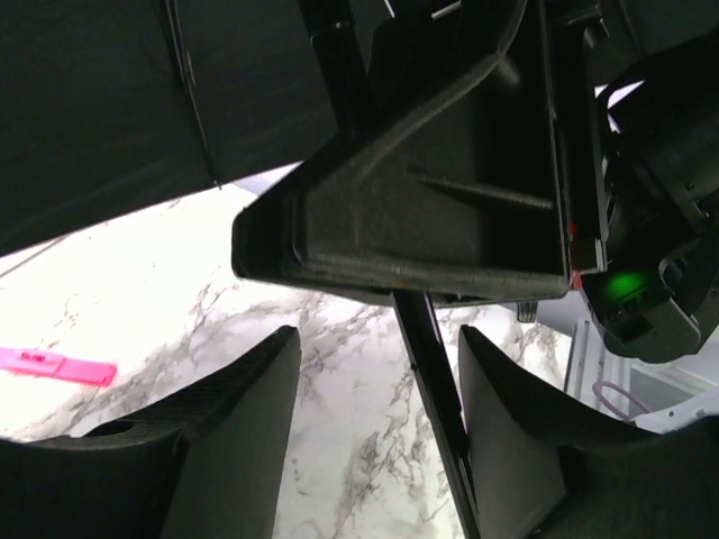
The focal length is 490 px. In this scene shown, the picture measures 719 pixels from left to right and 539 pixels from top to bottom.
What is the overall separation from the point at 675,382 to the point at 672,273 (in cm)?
59.5

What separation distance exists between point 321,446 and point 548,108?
49.1 centimetres

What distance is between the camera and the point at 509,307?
75.1 centimetres

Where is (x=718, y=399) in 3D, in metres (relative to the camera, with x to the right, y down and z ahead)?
(0.308, 0.111, 0.388)

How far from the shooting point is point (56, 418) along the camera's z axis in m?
0.527

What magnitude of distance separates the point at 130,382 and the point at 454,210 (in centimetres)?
55.1

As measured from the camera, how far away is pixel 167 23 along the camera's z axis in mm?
751

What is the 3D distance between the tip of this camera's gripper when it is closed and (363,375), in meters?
0.490

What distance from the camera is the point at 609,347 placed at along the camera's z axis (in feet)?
0.838

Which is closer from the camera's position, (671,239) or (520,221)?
(520,221)

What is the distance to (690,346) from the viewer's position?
23.9cm

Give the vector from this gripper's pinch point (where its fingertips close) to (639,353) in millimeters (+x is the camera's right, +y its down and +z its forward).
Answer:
(143, 24, 97)

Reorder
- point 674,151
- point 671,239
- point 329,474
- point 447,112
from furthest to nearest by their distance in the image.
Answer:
1. point 329,474
2. point 671,239
3. point 674,151
4. point 447,112

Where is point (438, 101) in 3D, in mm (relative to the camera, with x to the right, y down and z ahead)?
(18, -38, 110)

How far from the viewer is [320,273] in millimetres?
89

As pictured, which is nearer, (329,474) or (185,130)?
(329,474)

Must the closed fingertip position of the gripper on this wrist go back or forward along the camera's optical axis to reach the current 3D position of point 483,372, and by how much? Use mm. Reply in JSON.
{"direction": "back", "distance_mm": 46}

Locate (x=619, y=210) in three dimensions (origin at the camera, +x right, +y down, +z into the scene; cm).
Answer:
(11.6, -2.6, 20.7)

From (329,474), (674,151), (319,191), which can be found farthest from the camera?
(329,474)

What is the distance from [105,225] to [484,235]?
740 millimetres

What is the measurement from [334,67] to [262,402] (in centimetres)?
7.5

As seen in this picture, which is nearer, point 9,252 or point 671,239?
point 671,239

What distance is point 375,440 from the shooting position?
0.562 meters

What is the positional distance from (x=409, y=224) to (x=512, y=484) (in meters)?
0.053

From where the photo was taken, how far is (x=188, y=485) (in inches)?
2.77

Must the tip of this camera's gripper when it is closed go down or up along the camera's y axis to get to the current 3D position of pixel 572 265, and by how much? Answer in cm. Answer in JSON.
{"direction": "up", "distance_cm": 2.2}

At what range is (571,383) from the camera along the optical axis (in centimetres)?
66.8
